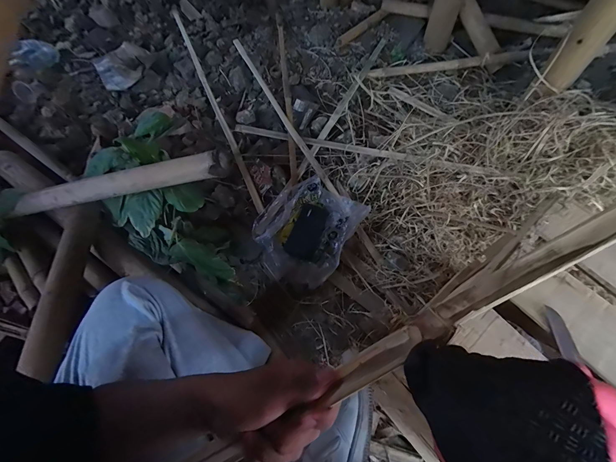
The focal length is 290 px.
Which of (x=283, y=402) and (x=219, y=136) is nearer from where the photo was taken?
(x=283, y=402)

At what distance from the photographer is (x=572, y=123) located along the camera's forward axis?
73.6 centimetres

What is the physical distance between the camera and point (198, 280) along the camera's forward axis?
70.2 cm

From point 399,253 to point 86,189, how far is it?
0.765 metres

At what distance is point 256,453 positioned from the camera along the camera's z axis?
242 millimetres

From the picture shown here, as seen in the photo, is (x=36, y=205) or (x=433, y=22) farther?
(x=433, y=22)

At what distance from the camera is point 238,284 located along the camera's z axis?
654 mm

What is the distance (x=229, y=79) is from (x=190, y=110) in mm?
189

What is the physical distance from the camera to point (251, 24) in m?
1.214

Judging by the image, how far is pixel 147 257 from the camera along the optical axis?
25.55 inches

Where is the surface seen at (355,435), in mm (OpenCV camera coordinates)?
(74, 319, 445)

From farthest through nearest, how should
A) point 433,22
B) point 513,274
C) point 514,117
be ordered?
point 433,22, point 514,117, point 513,274

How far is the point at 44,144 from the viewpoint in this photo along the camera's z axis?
38.57 inches

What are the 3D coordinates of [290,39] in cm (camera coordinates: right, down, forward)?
(-7.1, -76.9, 114.1)

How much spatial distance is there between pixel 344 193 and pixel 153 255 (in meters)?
0.533

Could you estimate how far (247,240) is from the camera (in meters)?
0.767

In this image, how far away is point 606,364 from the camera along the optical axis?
31.3 cm

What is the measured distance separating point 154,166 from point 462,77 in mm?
1104

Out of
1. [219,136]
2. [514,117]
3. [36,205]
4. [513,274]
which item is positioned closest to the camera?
[513,274]

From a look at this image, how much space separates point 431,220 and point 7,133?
4.569ft

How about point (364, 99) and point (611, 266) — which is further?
point (364, 99)

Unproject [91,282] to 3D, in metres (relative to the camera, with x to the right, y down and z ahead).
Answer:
(-0.507, 0.120, 0.668)

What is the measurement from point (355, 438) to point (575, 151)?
865 millimetres
